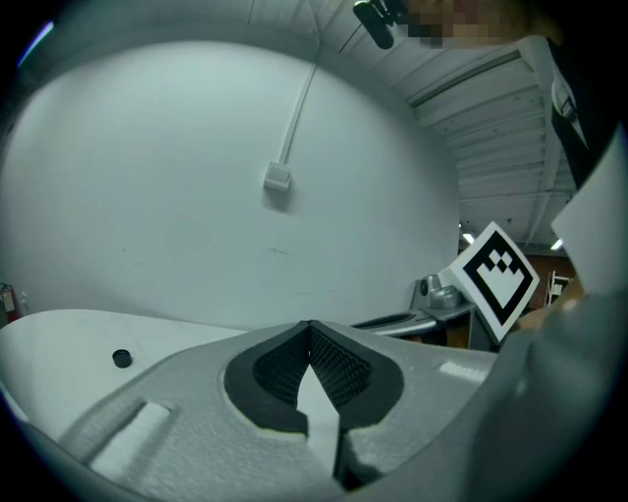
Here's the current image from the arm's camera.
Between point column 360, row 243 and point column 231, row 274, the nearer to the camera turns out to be point column 231, row 274.
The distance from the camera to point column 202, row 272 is 438 millimeters.
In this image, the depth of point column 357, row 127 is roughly 653 millimeters.
